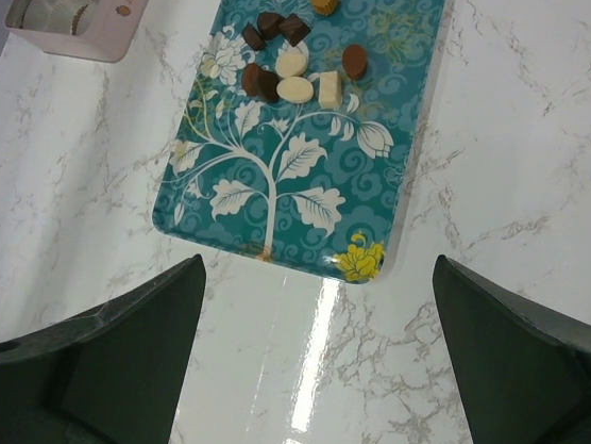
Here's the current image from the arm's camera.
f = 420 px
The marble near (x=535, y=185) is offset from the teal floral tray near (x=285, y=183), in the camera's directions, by 8.6 inches to the right, 0.3 inches down and 3.0 inches back.
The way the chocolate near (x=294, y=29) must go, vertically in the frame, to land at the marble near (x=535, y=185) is down.
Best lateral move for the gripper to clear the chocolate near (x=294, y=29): right.
